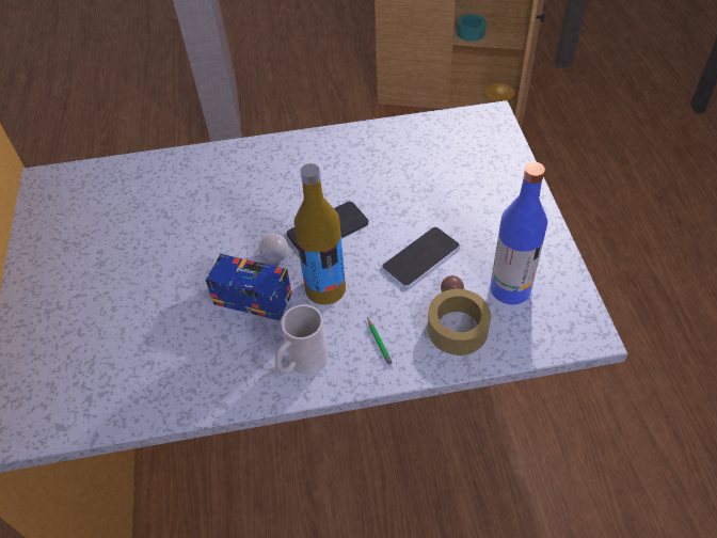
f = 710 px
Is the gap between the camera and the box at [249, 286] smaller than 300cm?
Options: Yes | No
Yes
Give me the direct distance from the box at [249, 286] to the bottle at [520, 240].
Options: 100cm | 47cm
47cm
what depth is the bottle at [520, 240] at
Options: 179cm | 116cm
116cm
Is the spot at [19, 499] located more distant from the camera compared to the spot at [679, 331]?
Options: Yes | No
No
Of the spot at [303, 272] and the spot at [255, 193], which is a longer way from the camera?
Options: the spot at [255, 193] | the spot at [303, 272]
the spot at [255, 193]
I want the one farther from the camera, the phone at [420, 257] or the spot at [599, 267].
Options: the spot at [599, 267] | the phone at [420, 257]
the spot at [599, 267]
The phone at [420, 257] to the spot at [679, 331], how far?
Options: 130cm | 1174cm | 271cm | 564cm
130cm
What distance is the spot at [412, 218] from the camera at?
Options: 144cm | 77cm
144cm
